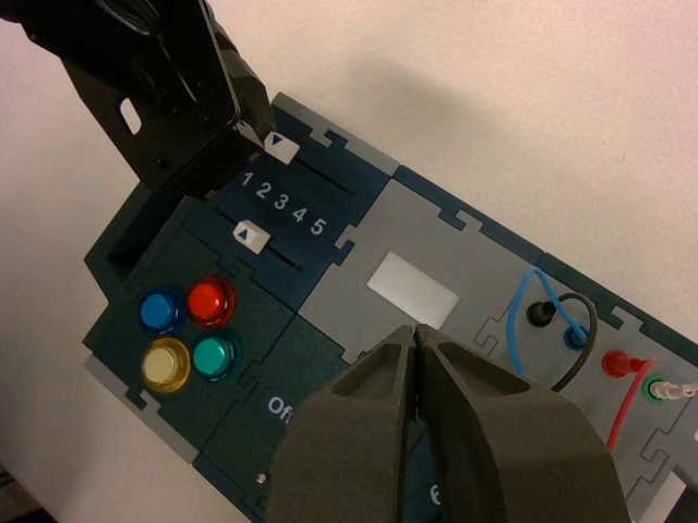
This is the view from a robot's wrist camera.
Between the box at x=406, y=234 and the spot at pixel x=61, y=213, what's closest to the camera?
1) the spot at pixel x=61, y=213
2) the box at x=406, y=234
2
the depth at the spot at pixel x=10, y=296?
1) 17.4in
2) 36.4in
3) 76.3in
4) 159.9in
1
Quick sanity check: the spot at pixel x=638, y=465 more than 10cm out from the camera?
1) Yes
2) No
1
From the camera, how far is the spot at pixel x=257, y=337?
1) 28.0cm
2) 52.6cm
1
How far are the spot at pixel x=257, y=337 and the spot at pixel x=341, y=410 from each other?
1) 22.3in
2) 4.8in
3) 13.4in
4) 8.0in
4
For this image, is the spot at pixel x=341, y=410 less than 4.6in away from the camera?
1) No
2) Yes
2
